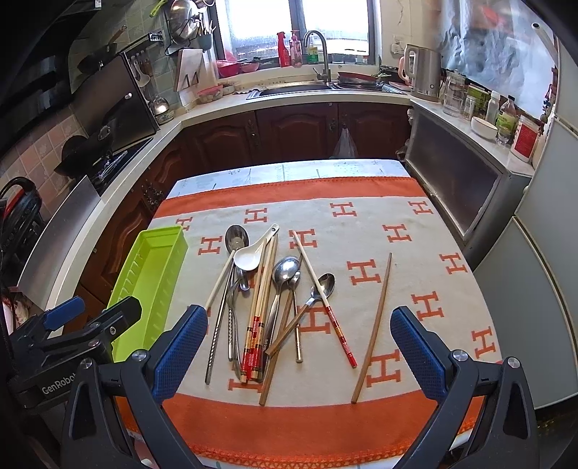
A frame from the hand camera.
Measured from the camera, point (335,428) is 19.8 cm away.
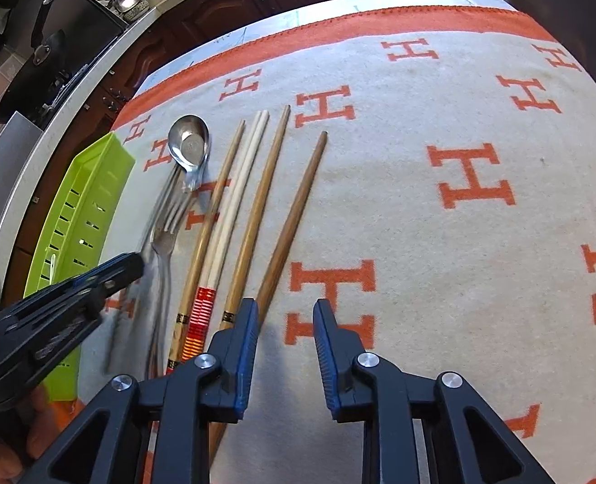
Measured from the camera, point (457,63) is 17.3 cm away.
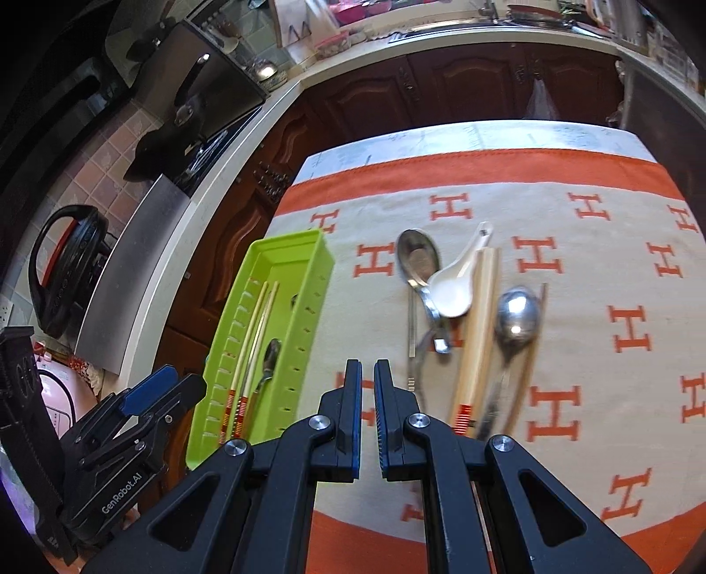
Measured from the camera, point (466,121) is 71.9 cm away.
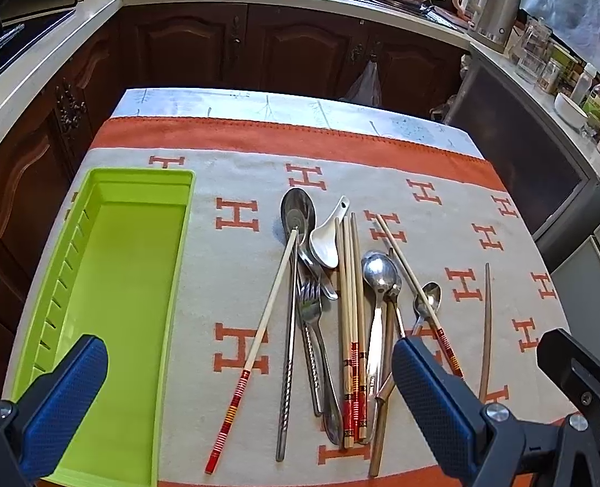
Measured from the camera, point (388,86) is 103.0 cm away.
